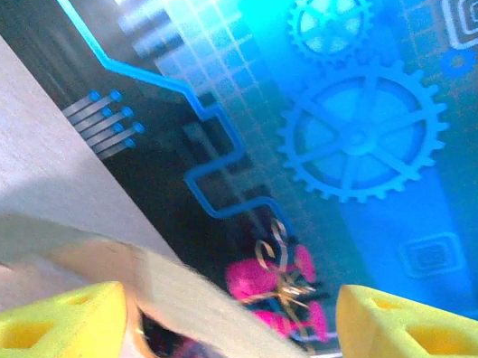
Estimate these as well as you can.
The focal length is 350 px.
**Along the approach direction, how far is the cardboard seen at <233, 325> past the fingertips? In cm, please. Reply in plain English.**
In the gripper's forward direction, the gap from the tips to the cardboard seen at <233, 325> measures 9.1cm.

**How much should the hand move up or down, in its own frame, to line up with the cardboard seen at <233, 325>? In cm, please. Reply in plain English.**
For the arm to point straight at the cardboard seen at <233, 325>, its up/down shift in the end effector's frame is 11.9cm down.

